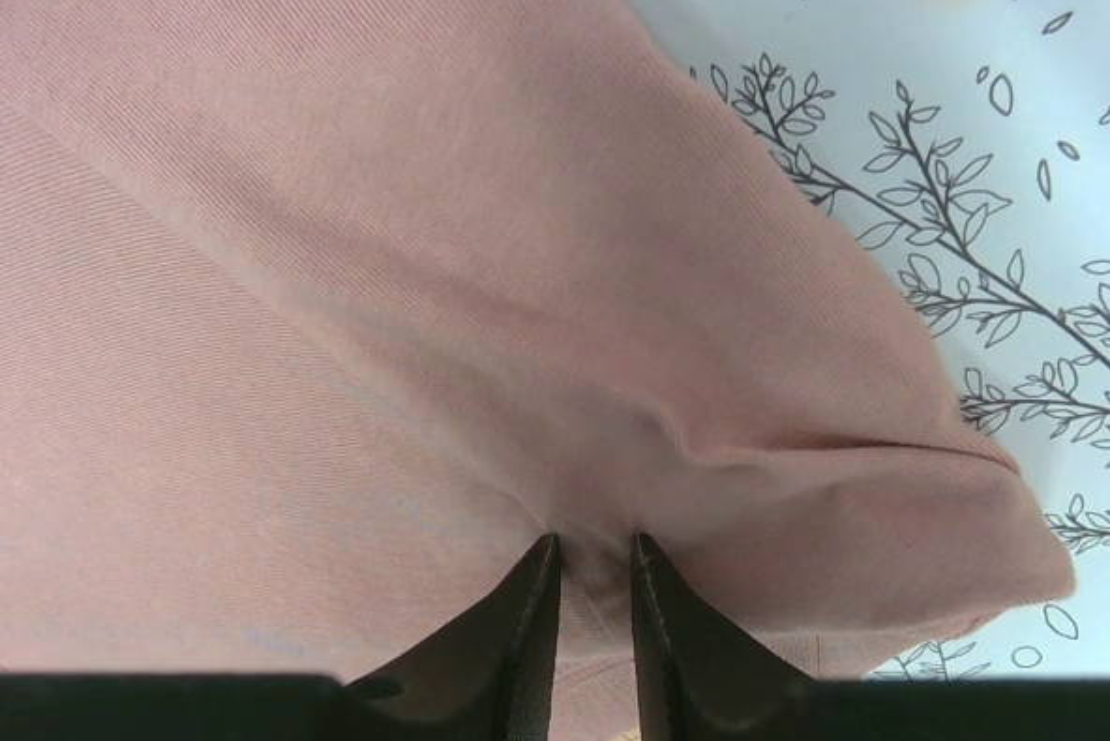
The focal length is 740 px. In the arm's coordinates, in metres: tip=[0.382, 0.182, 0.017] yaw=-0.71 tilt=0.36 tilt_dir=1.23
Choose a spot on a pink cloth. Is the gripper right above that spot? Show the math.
Pink cloth: at (389, 291)
Going straight down, the gripper lands at: (595, 541)
Offset right in the picture: about -0.036 m
Offset up in the picture: about 0.052 m
Picture right, in the arm's axes = (cos(yaw), sin(yaw)) = (cos(-0.71), sin(-0.71)) = (0.758, -0.652)
Picture up, in the arm's axes = (-sin(yaw), cos(yaw)) = (0.652, 0.758)
Move = offset right * picture right + offset up * picture up = -0.036 * (0.758, -0.652) + 0.052 * (0.652, 0.758) = (0.007, 0.063) m
Target = tip + move = (0.382, 0.182) + (0.007, 0.063) = (0.389, 0.245) m
Length of the move = sqrt(0.007^2 + 0.063^2) = 0.063 m
Lined up (within 0.02 m)? 0.063 >= 0.02, so no
